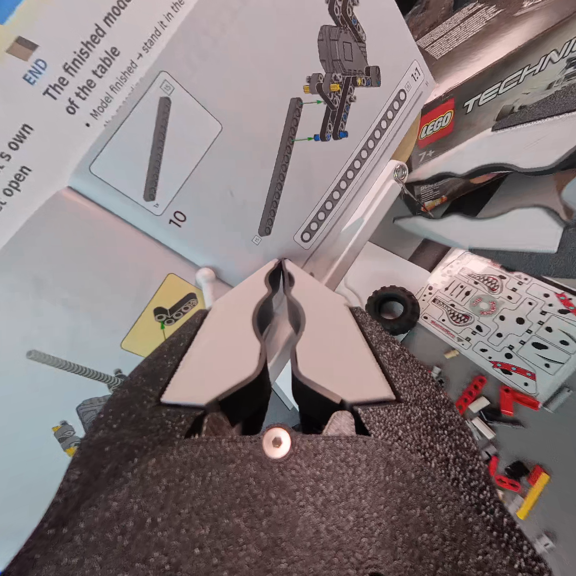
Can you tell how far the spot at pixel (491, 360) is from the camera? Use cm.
22.9 centimetres
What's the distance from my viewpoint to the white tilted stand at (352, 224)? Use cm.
16.0 centimetres
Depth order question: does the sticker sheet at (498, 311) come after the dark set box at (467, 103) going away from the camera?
yes
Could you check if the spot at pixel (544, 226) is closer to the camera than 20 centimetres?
yes
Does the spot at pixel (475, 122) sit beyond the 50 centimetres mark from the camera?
no
